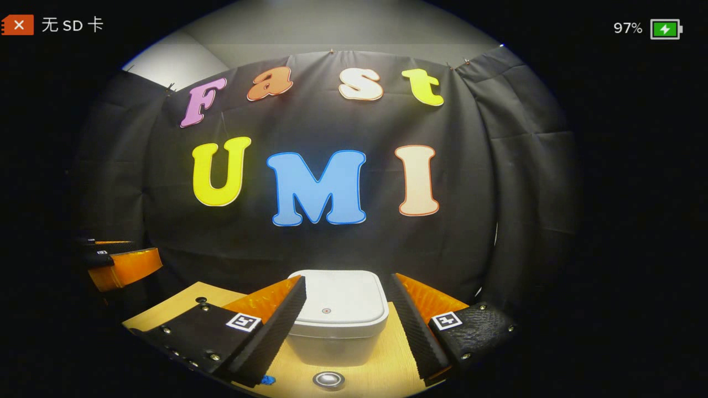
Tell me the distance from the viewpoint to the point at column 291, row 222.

60.0 centimeters

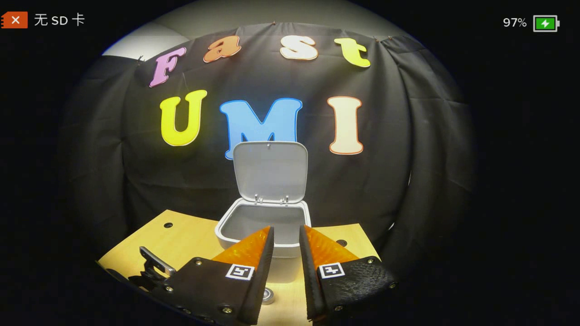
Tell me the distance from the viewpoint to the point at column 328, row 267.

6.1 centimeters

